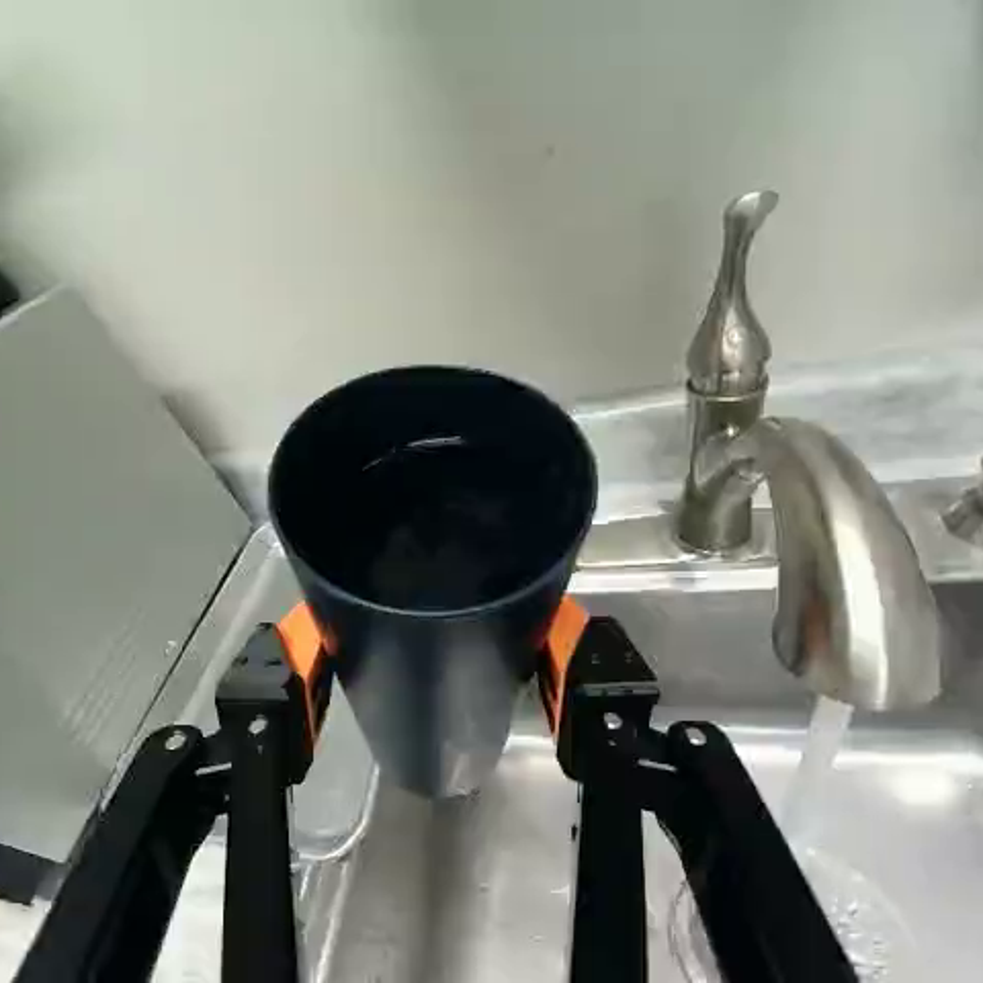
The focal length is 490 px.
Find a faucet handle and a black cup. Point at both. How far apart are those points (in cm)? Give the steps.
Faucet handle: pixel (728, 357), depth ≈ 30.6 cm
Black cup: pixel (433, 490), depth ≈ 14.0 cm
Difference across the image ≈ 20.6 cm
Depth difference = 30.6 - 14.0 = 16.6 cm
Distance = √(difference across the image² + depth difference²) = √(20.6² + 16.6²) = 26.5 cm
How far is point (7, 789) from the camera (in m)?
0.320
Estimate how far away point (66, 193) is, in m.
0.414
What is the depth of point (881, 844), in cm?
40.2
